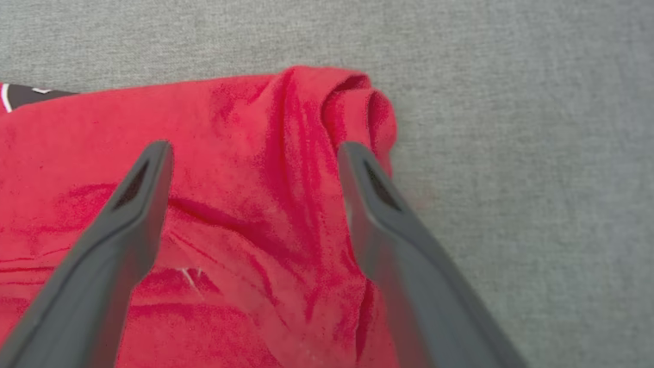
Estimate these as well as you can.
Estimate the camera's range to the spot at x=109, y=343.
about 6.8 centimeters

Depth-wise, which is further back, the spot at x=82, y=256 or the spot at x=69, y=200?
the spot at x=69, y=200

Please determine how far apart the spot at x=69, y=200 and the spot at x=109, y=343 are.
about 12.3 centimeters

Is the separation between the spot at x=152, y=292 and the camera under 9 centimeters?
nope

